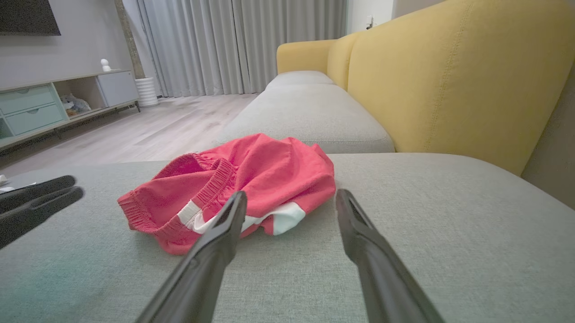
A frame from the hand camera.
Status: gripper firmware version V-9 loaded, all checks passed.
Query: Ranking point (158, 109) and point (206, 171) by distance from the camera, which comes out farther?
Result: point (158, 109)
Query: Camera-to-point (523, 58) range (meters)? Number only.
Result: 0.44
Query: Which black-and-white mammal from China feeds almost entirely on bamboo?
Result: The giant panda feeds almost entirely on bamboo.
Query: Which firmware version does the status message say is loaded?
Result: The loaded gripper firmware version is V-9.
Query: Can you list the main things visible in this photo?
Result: Sofa, red garment, curtains, low cabinet, wall-mounted screen, white pot, gripper fingers
Query: From where this photo was taken, how far away is the ribbed waistband at (215, 179) (meters)? Number only.
Result: 0.25
Query: How far away does point (406, 84) sit from the point where this was shot (meters)? Number only.
Result: 0.63
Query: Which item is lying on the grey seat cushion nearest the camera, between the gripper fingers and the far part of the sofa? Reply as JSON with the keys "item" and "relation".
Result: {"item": "red garment", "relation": "on the grey seat cushion"}
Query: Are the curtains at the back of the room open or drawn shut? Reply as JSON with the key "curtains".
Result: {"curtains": "drawn shut"}
